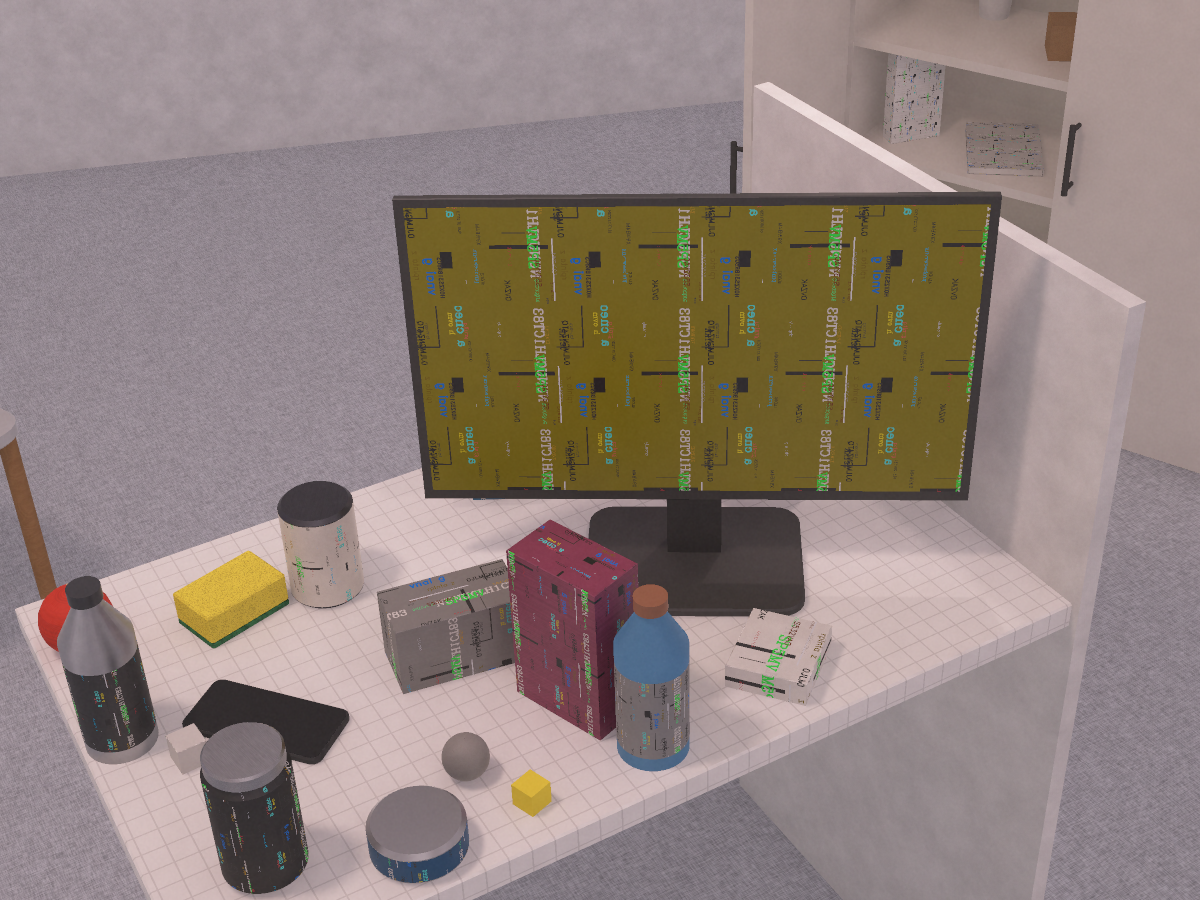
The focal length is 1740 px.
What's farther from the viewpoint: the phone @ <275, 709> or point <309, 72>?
point <309, 72>

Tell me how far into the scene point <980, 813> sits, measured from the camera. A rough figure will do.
~198 cm

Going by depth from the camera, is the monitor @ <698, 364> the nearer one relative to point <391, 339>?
yep

